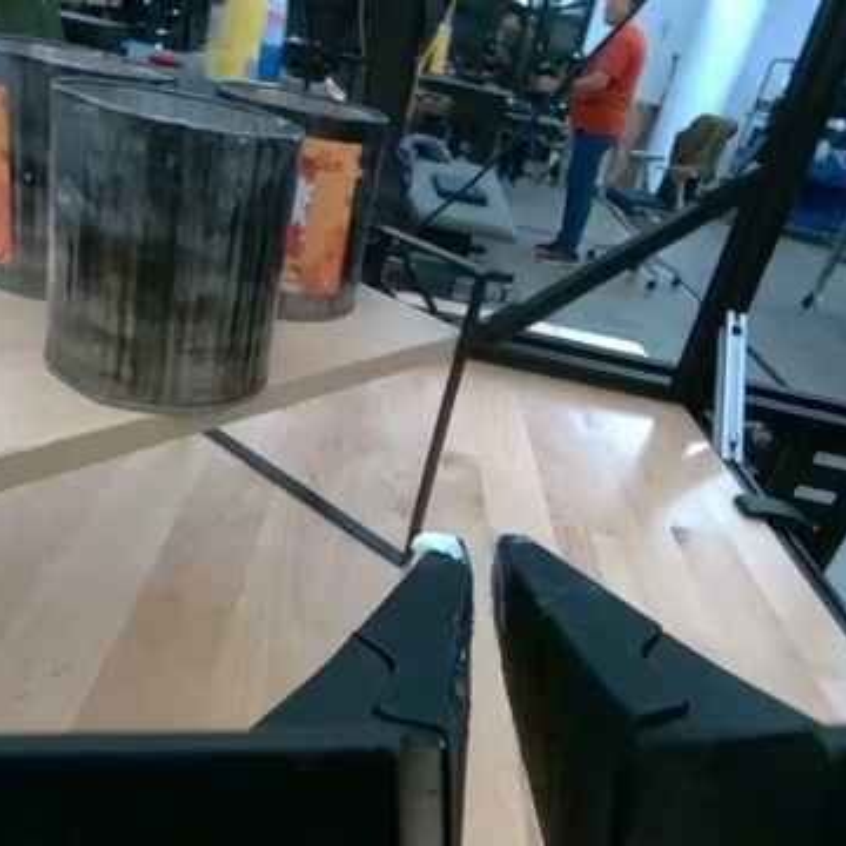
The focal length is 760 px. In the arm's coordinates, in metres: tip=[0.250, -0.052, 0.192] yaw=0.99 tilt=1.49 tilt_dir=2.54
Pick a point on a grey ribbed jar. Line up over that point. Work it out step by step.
Grey ribbed jar: pixel (172, 163)
Spot straight below the gripper: below the image
Offset right in the image ≈ -0.084 m
Offset up in the image ≈ 0.137 m
Image right, in the arm's axes = (cos(yaw), sin(yaw)) = (cos(0.99), sin(0.99)) = (0.549, 0.836)
Image up, in the arm's axes = (-sin(yaw), cos(yaw)) = (-0.836, 0.549)
Move = offset right × image right + offset up × image up = -0.084 × (0.549, 0.836) + 0.137 × (-0.836, 0.549) = (-0.161, 0.005) m
Goal = tip + move = (0.250, -0.052) + (-0.161, 0.005) = (0.089, -0.047) m
Distance to move = √((-0.161)² + 0.005²) = 0.161 m
Lined up already (within 0.02 m)? 0.161 ≥ 0.02, so no
